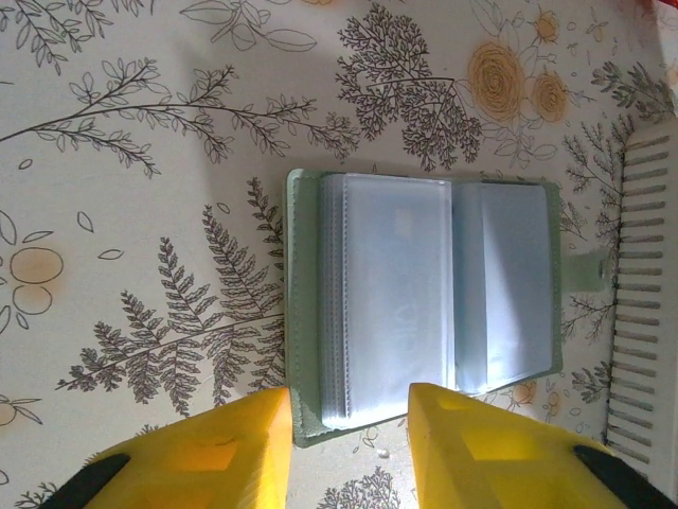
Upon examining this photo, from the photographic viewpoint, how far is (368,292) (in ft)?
0.521

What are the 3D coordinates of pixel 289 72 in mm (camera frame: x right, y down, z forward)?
(-20, -70, 158)

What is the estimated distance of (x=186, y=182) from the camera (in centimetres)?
14.1

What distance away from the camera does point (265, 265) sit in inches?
6.06

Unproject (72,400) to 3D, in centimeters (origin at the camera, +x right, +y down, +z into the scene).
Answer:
(-8.3, 4.5, 12.6)

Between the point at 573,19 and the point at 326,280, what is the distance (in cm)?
22.1

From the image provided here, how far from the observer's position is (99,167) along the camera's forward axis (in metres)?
0.129

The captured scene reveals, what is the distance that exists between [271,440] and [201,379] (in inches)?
3.13

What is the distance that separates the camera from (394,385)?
0.542 ft

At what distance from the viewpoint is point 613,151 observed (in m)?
0.257

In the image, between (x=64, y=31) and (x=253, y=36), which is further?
(x=253, y=36)

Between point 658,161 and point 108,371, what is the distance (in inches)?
11.69

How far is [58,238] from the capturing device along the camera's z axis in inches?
4.87

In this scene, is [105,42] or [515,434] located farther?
[105,42]

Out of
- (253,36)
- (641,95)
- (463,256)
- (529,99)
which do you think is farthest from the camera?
(641,95)

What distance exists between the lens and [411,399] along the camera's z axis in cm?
8.9

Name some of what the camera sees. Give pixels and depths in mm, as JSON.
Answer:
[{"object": "soft green card holder", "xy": [424, 276], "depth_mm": 172}]

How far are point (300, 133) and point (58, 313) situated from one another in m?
0.102
